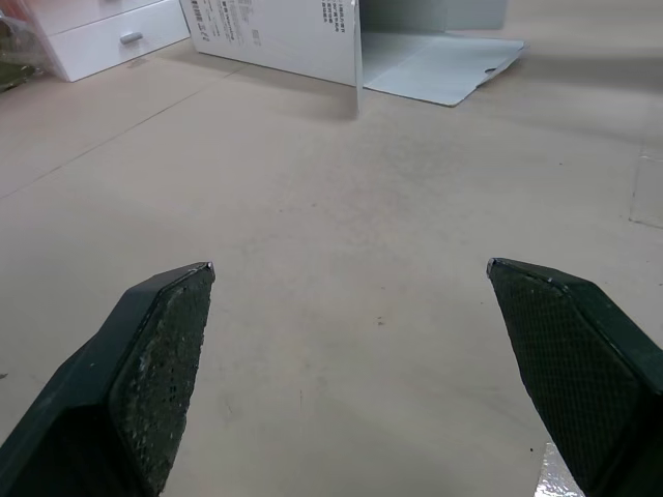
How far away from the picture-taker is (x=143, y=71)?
0.440 meters

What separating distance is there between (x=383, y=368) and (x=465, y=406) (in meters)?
0.035

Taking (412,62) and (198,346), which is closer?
(198,346)

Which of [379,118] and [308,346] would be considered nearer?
[308,346]

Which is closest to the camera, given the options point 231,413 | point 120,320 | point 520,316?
point 120,320

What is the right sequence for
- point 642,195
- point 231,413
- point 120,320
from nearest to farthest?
1. point 120,320
2. point 231,413
3. point 642,195

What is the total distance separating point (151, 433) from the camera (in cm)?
6.4

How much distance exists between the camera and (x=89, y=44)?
44.1cm

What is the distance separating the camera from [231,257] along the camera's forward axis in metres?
0.209

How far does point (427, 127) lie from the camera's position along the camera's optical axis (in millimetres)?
285

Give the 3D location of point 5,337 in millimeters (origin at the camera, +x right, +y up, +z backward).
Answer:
(-149, -41, -181)

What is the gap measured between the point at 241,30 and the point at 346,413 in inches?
14.97

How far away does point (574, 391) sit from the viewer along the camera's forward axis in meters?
0.069

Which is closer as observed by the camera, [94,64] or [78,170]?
[78,170]

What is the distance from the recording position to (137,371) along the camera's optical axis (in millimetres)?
61

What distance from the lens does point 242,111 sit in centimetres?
33.5

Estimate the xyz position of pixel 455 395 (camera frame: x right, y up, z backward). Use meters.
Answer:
(0.039, -0.048, -0.130)

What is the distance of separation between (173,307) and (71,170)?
28.3 cm

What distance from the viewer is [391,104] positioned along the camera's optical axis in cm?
31.5

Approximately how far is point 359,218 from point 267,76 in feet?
0.772

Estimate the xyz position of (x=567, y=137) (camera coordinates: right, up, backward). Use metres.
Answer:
(0.151, 0.071, -0.259)

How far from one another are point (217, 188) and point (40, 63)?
0.351 m

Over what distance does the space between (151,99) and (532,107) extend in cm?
33.0
